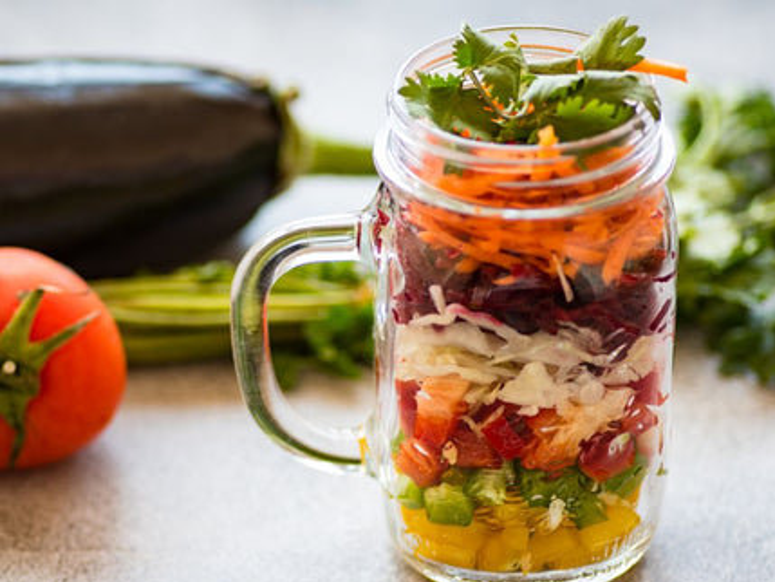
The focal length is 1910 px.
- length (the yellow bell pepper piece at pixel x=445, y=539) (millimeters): 21
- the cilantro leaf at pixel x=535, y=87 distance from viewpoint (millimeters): 436
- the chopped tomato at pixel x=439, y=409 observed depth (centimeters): 45.4
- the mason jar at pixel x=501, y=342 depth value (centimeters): 44.5
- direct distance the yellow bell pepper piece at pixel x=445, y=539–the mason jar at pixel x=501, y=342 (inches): 2.4
